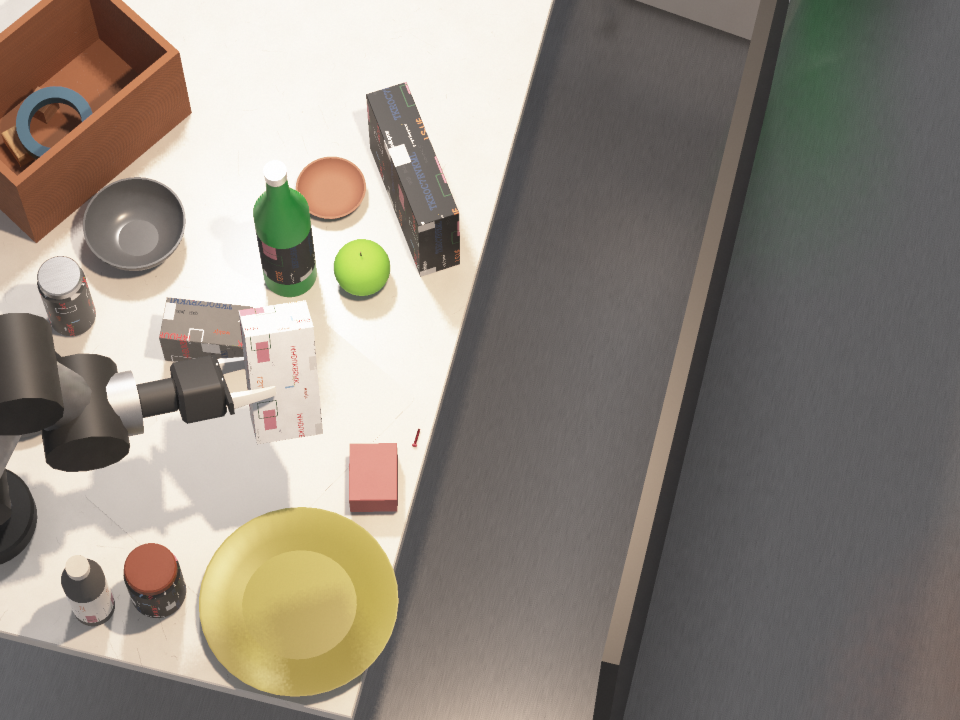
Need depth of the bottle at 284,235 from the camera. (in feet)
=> 11.0 ft
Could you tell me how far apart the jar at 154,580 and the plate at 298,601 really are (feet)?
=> 0.7 ft
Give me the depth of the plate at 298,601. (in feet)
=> 11.0 ft
